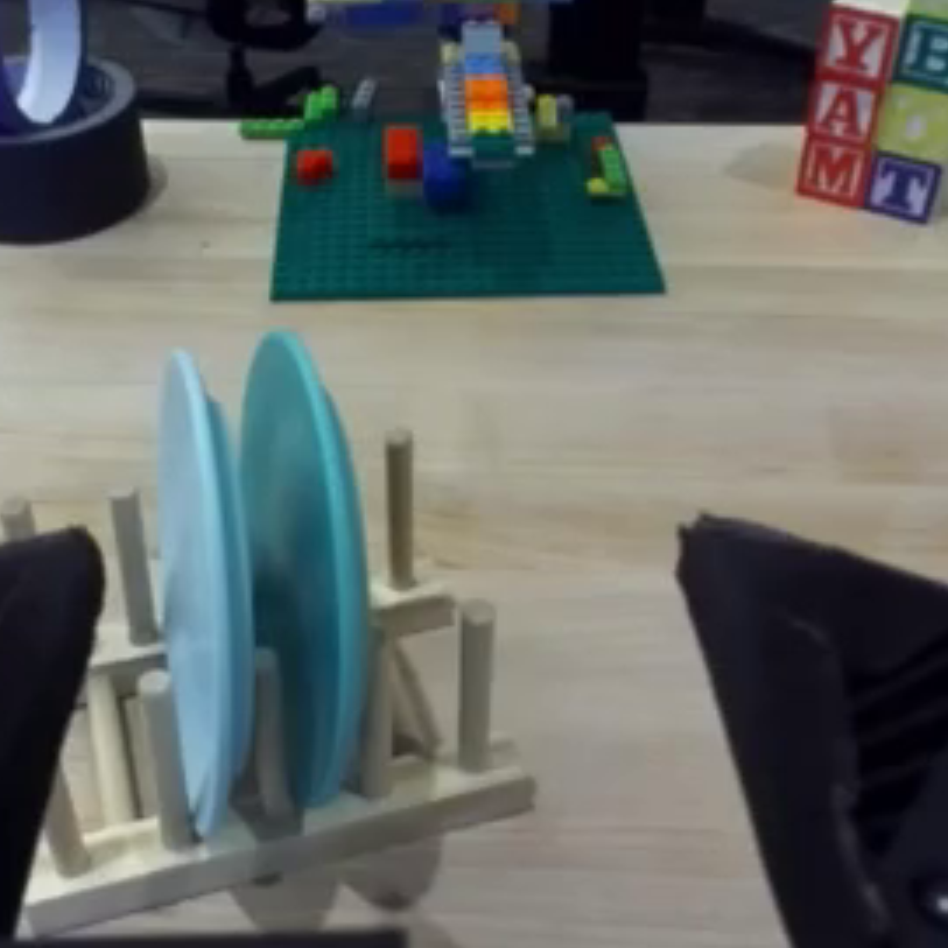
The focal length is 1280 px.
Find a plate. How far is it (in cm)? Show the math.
Position in the image: (302, 491)
Edges: (285, 332), (329, 799)
Size in pixels = sqrt((329 - 285)^2 + (799 - 332)^2) = 469 px
True size ≈ 10.5 cm
Depth = focal length * true size / size in pixels = 1280 * 10.5 / 469 = 28.7 cm
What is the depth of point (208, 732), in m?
0.260
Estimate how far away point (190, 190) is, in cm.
59.4
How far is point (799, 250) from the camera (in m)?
0.543
